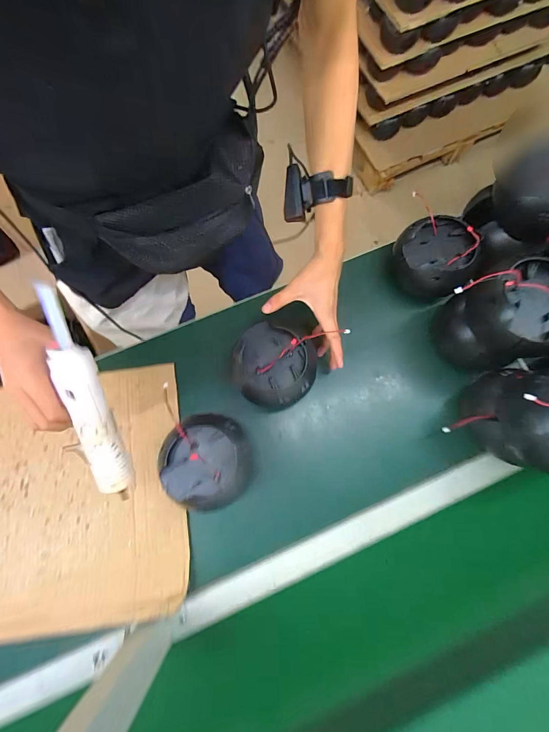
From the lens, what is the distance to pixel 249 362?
1.610ft

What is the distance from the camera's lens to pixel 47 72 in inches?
8.96

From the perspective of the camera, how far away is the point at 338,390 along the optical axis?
553 mm

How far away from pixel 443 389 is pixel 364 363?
13.5cm

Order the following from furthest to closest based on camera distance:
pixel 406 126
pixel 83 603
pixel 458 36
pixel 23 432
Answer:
pixel 406 126 > pixel 458 36 > pixel 23 432 > pixel 83 603

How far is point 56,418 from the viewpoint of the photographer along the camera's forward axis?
1.197 feet

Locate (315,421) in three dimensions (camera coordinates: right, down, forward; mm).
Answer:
(68, 91, 546)

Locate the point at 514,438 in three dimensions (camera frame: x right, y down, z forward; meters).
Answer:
(0.299, 0.091, 0.415)

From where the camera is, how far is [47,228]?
435 millimetres

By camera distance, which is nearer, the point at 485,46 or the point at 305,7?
the point at 305,7

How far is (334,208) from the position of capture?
1.445 ft

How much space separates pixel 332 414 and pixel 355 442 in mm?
58

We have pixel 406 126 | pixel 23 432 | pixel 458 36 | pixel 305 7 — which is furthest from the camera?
pixel 406 126

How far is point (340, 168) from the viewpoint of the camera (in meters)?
0.42

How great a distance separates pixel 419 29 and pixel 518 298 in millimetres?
1191

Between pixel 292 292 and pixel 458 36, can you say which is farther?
pixel 458 36

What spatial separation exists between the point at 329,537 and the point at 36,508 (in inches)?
17.58

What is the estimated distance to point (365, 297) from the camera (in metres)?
0.58

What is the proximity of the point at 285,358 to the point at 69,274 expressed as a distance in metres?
0.34

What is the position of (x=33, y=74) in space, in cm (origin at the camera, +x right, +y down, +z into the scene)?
(-16.2, -19.6, 22.4)

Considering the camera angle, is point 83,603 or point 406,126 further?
point 406,126

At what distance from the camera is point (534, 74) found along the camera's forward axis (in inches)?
54.88

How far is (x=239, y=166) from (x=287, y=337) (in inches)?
9.25
